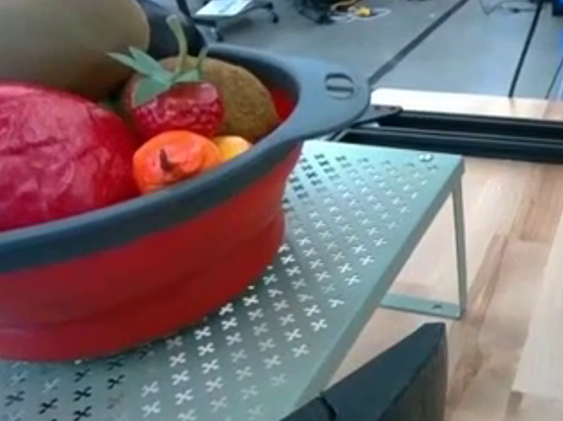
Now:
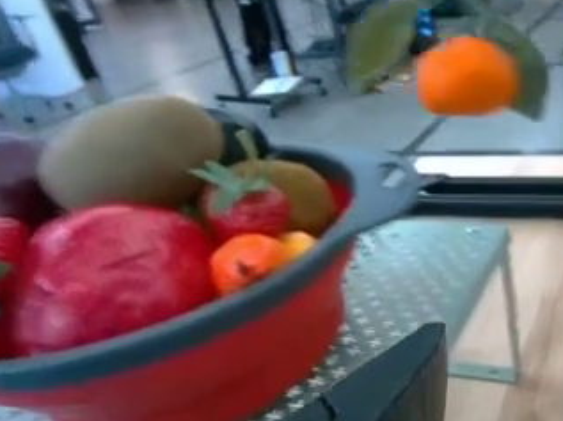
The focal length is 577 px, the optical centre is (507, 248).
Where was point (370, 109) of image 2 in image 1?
[324, 40]
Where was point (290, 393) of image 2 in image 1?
[222, 311]
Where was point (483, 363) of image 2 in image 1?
[427, 297]
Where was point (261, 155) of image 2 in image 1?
[194, 51]
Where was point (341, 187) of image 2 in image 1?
[284, 94]
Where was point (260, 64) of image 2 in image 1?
out of view
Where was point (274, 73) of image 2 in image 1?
out of view
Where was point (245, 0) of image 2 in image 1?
out of view
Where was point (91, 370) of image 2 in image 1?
out of view
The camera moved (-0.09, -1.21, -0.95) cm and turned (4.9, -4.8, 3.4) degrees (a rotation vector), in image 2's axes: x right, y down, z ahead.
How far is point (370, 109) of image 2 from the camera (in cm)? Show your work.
Same point in image 1: (324, 40)
Lens distortion: small
Without the rotation = (324, 40) rotated by (-4.9, 4.8, -3.4) degrees = (370, 107)
Shift in y = 107 - 109 = -2 px, too small to triangulate
Depth ~ 384.4 cm
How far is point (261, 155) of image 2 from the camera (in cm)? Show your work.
Same point in image 1: (194, 51)
Lens distortion: small
Without the rotation = (194, 51) rotated by (-4.9, 4.8, -3.4) degrees = (251, 128)
Shift in y = 128 - 155 = -27 px
Pixels from centre = 128 - 248 = -120 px
Depth = (focal length * move down - pixels from centre * move ahead) / shift = (577 * (-1.21) - (-120) * (-0.95)) / (-27) = (-698.17 - 114) / (-27) = -812.17 / (-27) = 30.1 cm
